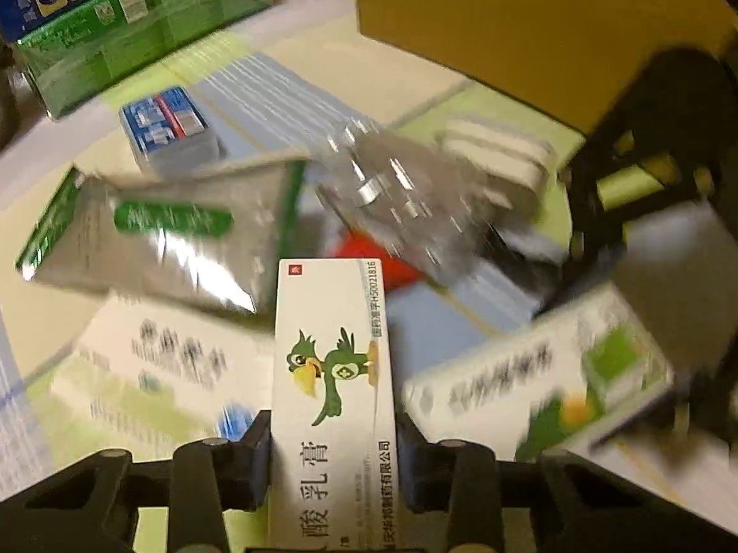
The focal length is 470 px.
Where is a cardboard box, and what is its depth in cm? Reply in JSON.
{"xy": [332, 494], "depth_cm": 12.4}
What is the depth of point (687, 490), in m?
0.165
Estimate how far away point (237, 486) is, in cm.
9.9
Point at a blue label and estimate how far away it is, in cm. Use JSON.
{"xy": [161, 120], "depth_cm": 28.4}
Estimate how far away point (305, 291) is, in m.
0.157
